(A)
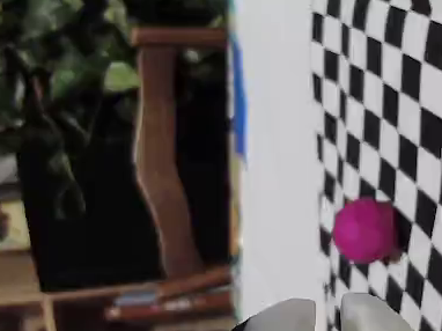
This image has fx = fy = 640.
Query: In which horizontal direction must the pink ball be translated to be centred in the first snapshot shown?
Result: Left
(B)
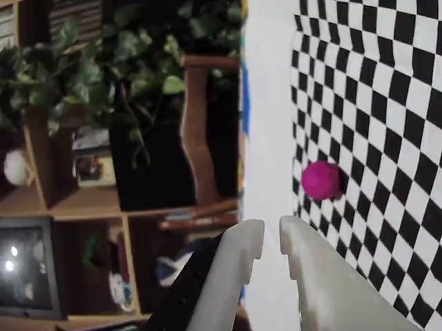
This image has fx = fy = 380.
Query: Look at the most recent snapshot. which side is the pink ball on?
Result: Right
